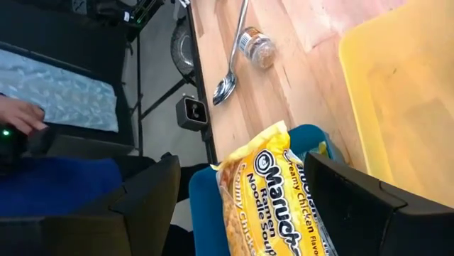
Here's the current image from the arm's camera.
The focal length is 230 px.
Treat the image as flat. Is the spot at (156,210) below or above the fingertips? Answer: below
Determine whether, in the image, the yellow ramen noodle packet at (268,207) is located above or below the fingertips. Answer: below
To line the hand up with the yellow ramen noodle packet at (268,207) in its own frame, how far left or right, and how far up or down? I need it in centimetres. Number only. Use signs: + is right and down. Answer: +2.4, +7.1
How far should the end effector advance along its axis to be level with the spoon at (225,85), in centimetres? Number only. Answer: 27.9
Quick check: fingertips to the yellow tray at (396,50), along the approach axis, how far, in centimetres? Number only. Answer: 14.6
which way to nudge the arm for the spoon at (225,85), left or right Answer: left
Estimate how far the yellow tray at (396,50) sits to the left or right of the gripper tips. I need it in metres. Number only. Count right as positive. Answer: +0.160
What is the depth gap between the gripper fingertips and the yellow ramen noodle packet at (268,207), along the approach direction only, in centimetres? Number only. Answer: 5.7
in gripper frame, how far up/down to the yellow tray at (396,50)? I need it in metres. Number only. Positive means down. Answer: -0.047
